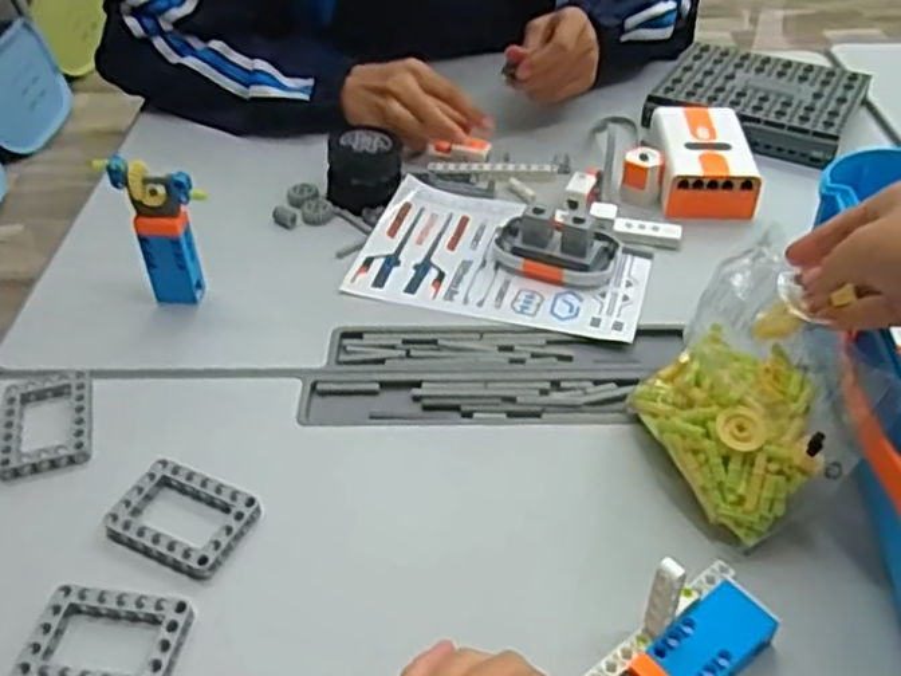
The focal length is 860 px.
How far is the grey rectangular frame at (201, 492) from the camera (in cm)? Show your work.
Opposite edges: (125, 493), (236, 545)
Real size ≈ 6.7 cm
Apparent size = √((236 - 125)² + (545 - 493)²) = 123 px
Distance = focal length × real size / apparent size = 860 × 6.7 / 123 = 46.8 cm
